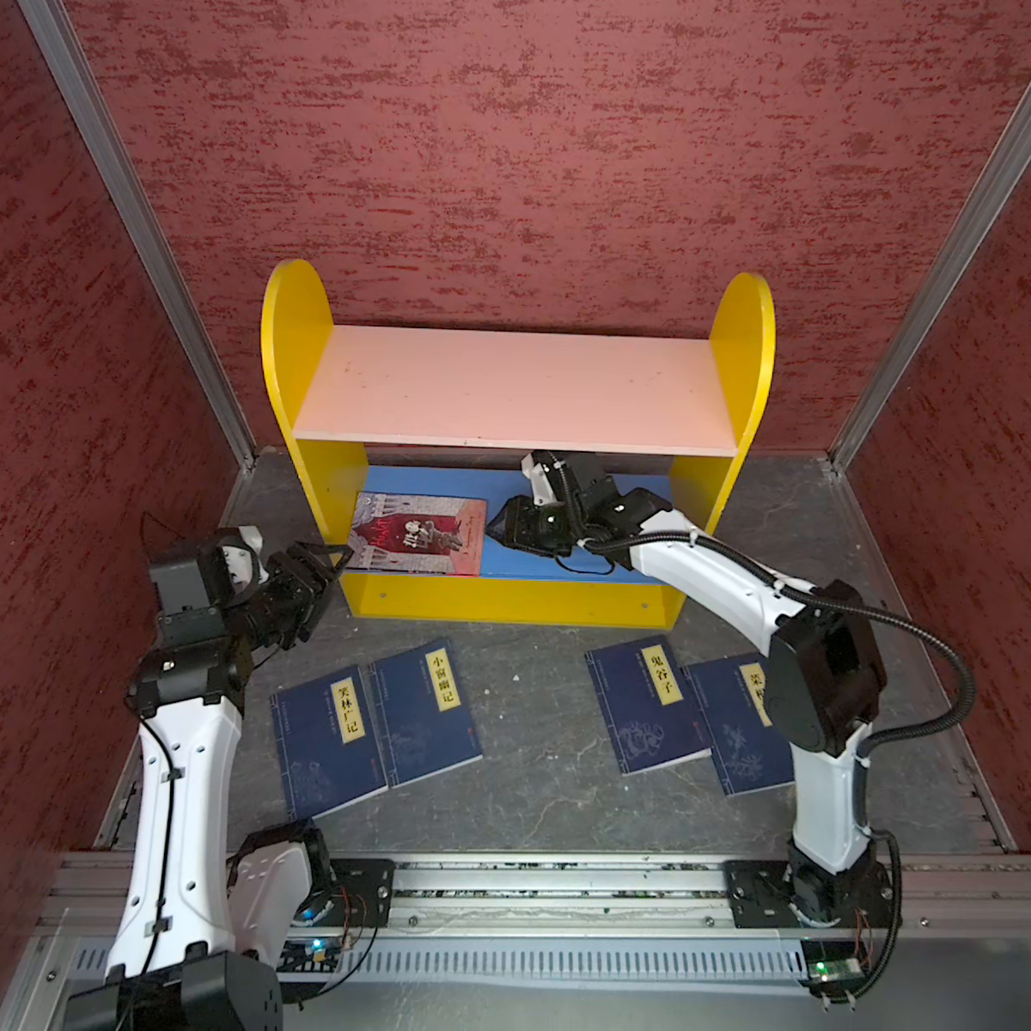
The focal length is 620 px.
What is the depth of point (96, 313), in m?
0.829
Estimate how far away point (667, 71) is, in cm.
75.8
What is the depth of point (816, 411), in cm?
119.5
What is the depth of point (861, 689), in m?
0.537
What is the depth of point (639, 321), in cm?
103.0
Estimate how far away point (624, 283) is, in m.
0.978
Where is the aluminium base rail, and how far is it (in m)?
(987, 901), 0.769 m
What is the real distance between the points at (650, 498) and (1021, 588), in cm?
56.5
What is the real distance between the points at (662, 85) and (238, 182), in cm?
58.1
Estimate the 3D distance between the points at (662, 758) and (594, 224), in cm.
76.0
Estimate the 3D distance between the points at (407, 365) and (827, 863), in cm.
71.5
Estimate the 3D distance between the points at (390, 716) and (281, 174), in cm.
77.2
